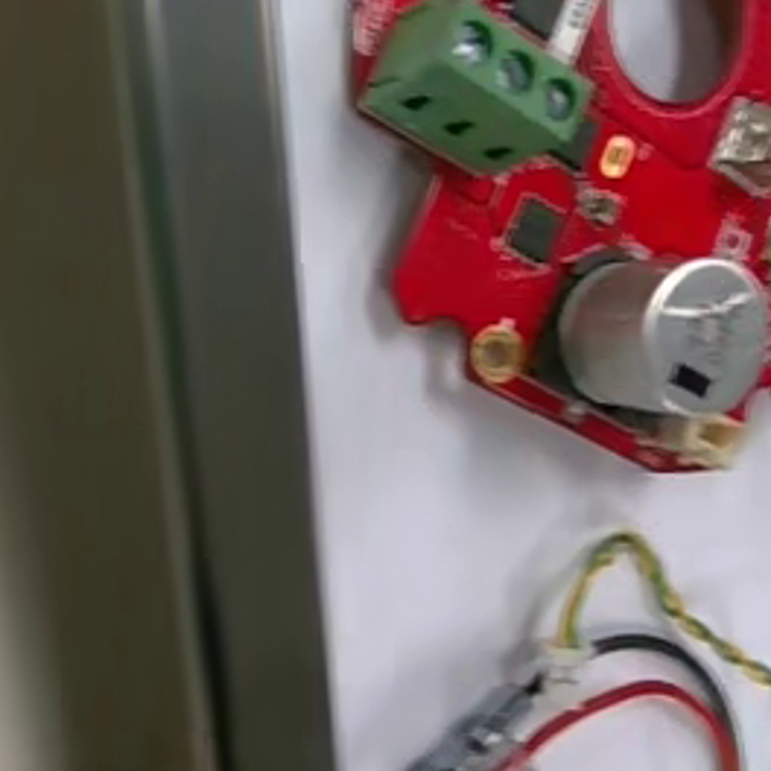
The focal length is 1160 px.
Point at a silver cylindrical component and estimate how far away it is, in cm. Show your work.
Location: (623, 331)
Edge pixels: (662, 267), (662, 413)
Apparent size = 413 - 267 = 146 px
True size: about 1.6 cm
Distance = focal length * true size / apparent size = 1160 * 1.6 / 146 = 12.7 cm
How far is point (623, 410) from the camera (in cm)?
14.3
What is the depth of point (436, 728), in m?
0.150
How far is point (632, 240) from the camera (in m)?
0.140
